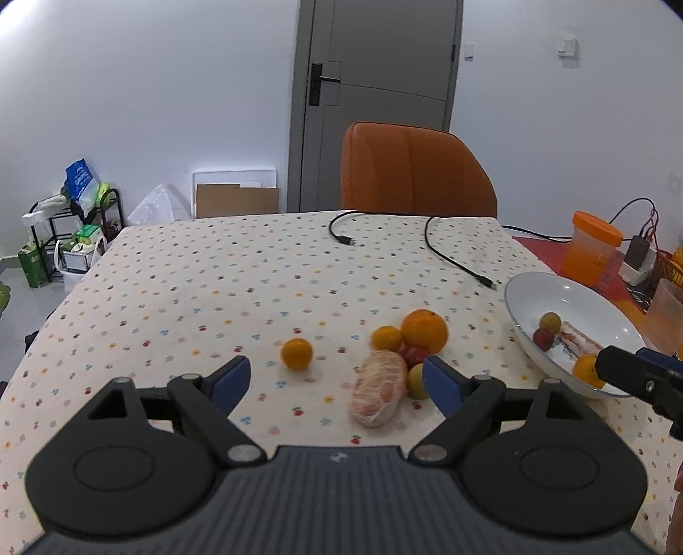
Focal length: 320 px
Query: If the small round orange citrus fruit at 423,328 were stacked directly on top of the small brownish-green round fruit at 551,322, which way would the small round orange citrus fruit at 423,328 have to shift sideways in the image: left or right?
Result: Right.
Query: Is it true or false that the small brownish-green round fruit at 551,322 lies on the side of the small round orange citrus fruit at 423,328 opposite the right?
Result: False.
Query: Of the left or right border of the picture, which does the wide white ceramic plate at 532,293 sit nearer to?
Result: Right.
